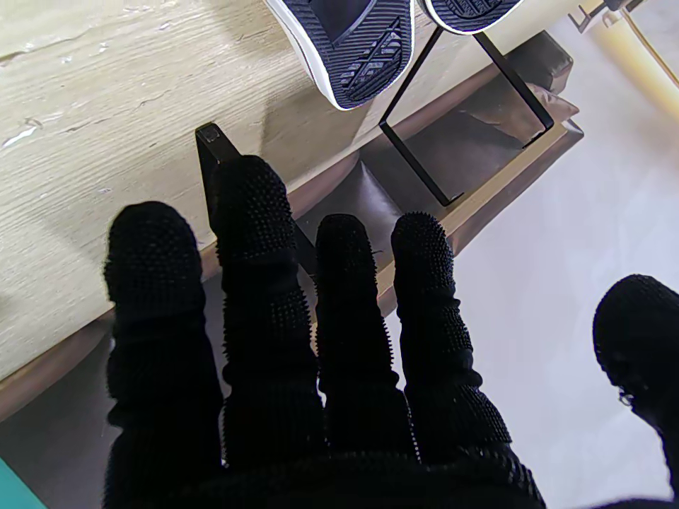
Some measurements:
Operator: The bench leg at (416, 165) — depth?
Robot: 55.1 centimeters
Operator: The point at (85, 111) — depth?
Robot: 18.8 centimeters
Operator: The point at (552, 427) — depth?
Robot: 50.8 centimeters
